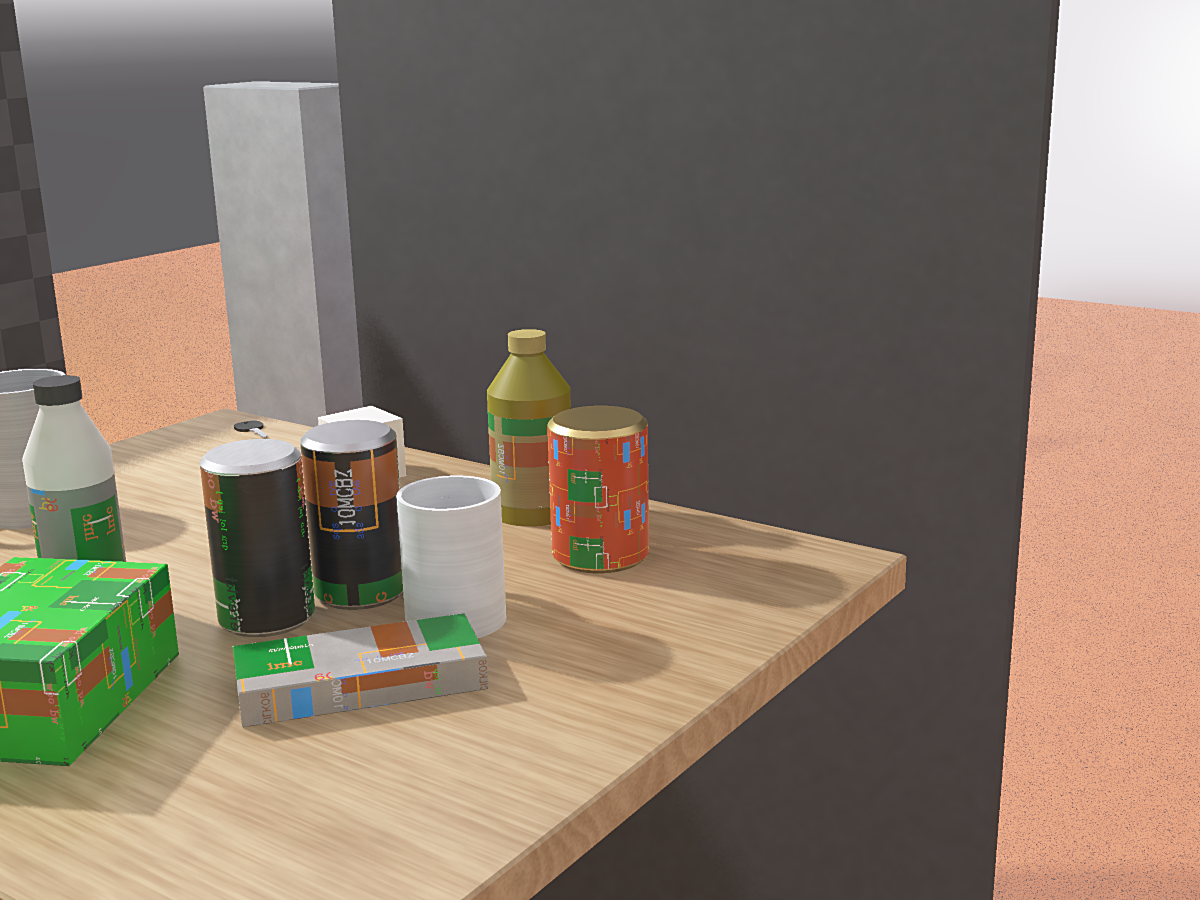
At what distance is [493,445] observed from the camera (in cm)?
113.9

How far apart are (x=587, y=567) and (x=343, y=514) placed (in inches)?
7.36

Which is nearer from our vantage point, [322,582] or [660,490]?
[322,582]

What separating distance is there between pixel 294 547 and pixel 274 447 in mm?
69

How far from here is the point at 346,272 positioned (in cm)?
320.6

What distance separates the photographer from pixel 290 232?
3.134 metres

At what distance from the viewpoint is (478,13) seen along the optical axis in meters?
1.430

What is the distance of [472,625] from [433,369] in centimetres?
69.5

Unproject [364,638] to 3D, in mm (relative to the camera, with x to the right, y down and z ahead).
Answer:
(-149, 119, 897)

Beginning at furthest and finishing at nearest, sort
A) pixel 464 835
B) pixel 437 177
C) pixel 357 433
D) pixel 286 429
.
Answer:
1. pixel 437 177
2. pixel 286 429
3. pixel 357 433
4. pixel 464 835

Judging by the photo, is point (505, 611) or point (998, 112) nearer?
point (505, 611)

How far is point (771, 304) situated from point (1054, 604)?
1562mm

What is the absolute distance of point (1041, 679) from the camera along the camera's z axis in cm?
237.4

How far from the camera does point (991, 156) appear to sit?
1167 millimetres

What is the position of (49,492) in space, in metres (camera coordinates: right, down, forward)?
(-0.367, 0.028, 0.945)

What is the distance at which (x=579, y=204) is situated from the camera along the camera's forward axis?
1421 millimetres

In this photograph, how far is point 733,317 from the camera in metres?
1.351

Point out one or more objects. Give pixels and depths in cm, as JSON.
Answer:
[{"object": "can", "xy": [258, 536], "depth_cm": 93.1}, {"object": "box", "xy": [358, 669], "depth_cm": 85.6}]
